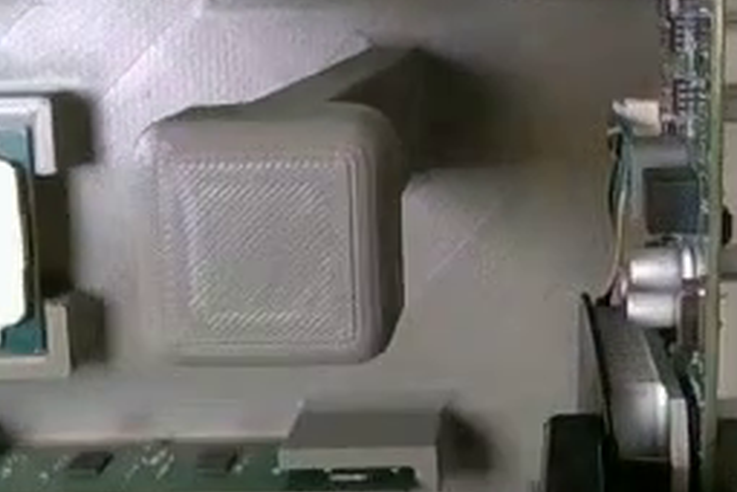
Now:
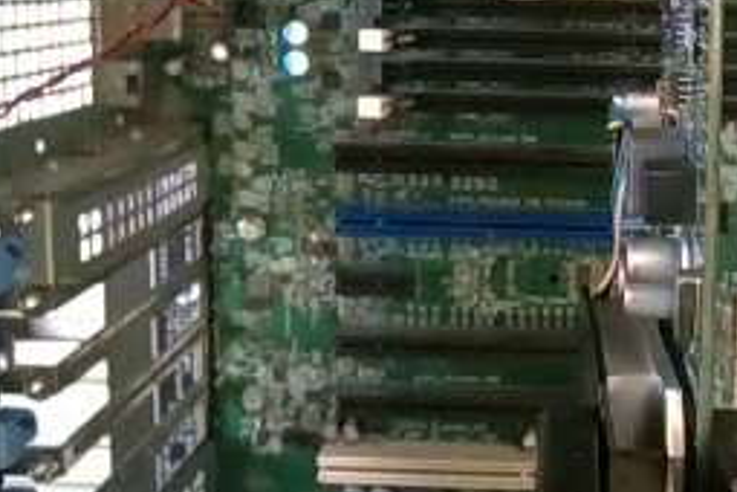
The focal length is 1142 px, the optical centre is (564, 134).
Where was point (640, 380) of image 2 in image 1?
moved
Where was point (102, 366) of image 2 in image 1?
out of view
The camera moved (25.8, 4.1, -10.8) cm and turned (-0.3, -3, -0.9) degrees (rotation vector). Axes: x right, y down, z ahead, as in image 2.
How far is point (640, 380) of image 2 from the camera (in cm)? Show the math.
Same point in image 1: it moved, so can't triangulate
Estimated depth ≈ 14.4 cm
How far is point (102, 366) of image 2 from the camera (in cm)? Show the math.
Same point in image 1: out of view, so can't triangulate
Estimated depth ≈ 29.5 cm
